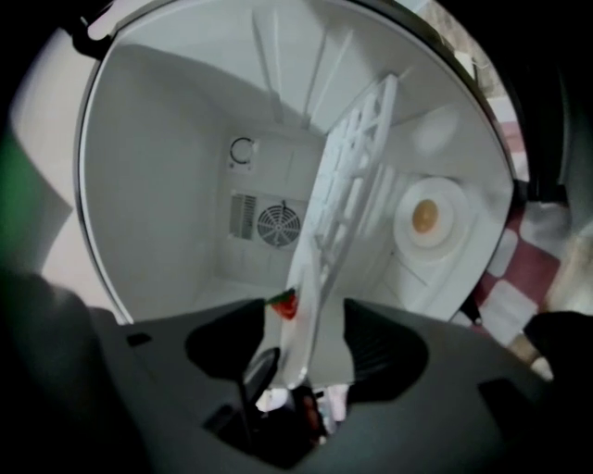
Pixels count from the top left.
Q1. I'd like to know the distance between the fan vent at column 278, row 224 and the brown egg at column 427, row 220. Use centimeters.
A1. 26 centimeters

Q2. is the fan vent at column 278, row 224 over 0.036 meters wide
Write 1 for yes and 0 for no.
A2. 1

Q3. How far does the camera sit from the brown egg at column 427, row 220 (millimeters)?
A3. Its depth is about 177 millimeters.

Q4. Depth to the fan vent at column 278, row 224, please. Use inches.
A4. Roughly 10 inches from the viewpoint.

